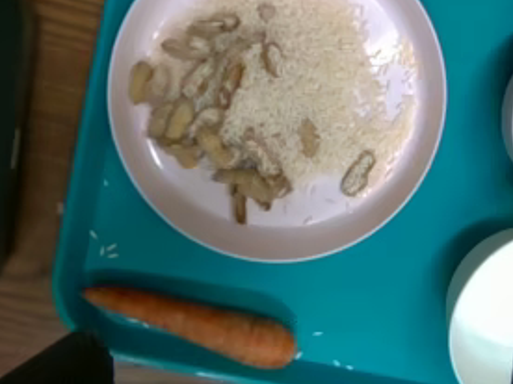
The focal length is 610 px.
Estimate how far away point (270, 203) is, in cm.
35.3
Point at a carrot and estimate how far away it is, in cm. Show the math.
Position in the image: (240, 334)
Opposite edges: (88, 299), (295, 351)
Span in the image = √((295 − 88)² + (351 − 299)²) = 213 px
Real span ≈ 12.4 cm
Depth = focal length × real span ÷ span in the image = 610 × 12.4 ÷ 213 = 35.5 cm
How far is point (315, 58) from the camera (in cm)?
34.1
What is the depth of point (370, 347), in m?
0.380
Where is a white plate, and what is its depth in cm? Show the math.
Position in the image: (318, 221)
Opposite edges: (108, 92), (445, 92)
Span in the image = 445 − 108 = 337 px
Real span ≈ 18.7 cm
Depth = focal length × real span ÷ span in the image = 610 × 18.7 ÷ 337 = 33.8 cm
